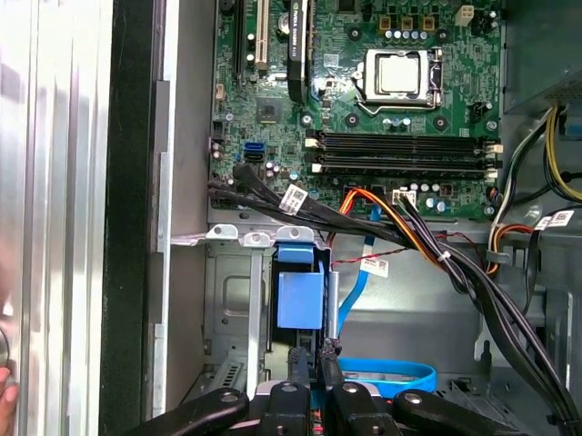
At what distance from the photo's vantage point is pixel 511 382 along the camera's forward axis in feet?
0.93

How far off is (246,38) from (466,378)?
356 mm

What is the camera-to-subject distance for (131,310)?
0.503 ft

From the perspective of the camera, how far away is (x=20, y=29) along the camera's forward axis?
33.4 centimetres

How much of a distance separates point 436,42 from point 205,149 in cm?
21.6

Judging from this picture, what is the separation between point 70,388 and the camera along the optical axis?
1.093ft

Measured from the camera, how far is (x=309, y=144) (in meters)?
0.29

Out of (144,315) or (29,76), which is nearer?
(144,315)

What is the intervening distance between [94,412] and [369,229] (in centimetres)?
30.4

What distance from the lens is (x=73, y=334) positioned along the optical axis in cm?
33.3

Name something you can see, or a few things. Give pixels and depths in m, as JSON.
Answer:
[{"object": "disk", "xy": [300, 299], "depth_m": 0.168}]

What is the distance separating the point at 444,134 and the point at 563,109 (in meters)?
0.09

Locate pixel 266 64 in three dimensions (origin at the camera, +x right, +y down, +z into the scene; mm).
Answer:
(-19, -134, 301)

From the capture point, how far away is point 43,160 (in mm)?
333

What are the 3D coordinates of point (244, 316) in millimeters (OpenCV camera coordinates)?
(-41, 84, 324)

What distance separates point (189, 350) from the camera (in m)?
0.27

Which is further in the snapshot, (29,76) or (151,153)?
(29,76)

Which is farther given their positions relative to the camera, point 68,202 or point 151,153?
point 68,202
